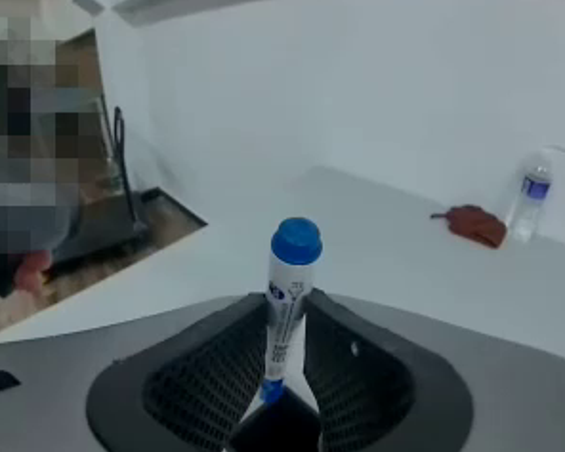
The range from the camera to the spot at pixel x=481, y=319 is 43.0 cm.
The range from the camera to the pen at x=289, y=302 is 11.1 cm.
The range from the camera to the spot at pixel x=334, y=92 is 72.2 cm.
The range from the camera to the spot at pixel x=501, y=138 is 51.6 cm.
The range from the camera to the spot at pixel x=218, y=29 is 87.0 cm.
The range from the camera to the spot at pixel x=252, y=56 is 83.7 cm.
